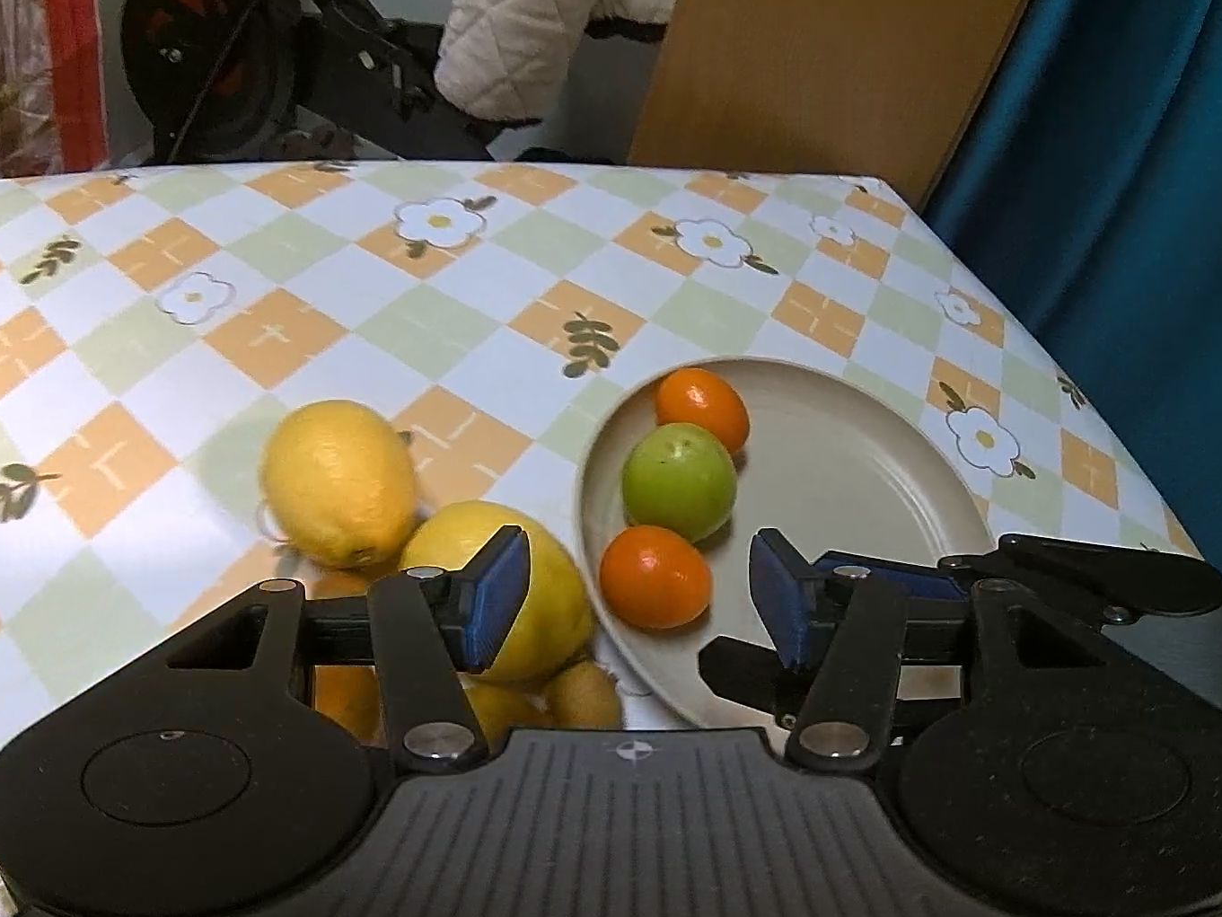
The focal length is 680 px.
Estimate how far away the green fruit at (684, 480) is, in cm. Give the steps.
Actual size: about 4.3 cm
Endpoints: (626, 462), (734, 496)
Size in pixels = sqrt((734 - 626)^2 + (496 - 462)^2) = 113 px
Depth = focal length * actual size / size in pixels = 680 * 4.3 / 113 = 25.9 cm
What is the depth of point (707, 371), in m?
0.29
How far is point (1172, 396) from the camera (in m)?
0.44
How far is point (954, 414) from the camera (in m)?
0.38
